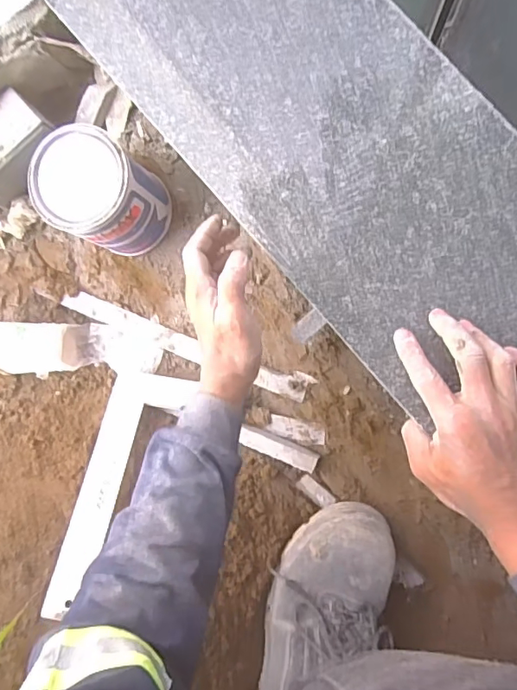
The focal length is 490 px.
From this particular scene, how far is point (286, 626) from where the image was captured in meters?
0.493

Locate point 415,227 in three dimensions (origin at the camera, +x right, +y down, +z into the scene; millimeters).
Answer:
(130, -97, 407)

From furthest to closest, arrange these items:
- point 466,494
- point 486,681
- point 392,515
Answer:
point 392,515 → point 466,494 → point 486,681

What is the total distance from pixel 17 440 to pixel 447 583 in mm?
536

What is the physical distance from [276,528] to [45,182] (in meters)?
0.433

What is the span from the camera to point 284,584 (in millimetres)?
515

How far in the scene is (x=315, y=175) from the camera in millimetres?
418

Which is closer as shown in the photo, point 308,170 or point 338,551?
point 308,170

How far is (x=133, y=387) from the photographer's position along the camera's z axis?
0.575 metres

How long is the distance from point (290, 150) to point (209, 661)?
494 mm

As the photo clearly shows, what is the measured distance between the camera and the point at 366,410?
21.00 inches

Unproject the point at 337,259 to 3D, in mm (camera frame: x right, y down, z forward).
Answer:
(67, -72, 416)

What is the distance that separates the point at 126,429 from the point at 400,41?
1.499ft

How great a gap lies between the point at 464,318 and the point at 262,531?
1.039ft

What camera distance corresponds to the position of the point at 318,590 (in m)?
0.505

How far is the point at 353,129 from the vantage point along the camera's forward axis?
0.415 metres

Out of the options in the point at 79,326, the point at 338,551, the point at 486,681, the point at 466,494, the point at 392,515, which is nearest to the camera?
the point at 486,681

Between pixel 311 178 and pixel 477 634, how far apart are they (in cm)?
52.4

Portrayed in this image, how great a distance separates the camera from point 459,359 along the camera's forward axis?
0.366m

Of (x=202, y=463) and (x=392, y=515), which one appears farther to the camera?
(x=392, y=515)

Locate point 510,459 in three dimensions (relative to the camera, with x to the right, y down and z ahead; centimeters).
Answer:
(18.1, 8.2, 35.3)

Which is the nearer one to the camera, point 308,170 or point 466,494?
point 466,494

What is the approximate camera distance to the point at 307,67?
16.55 inches
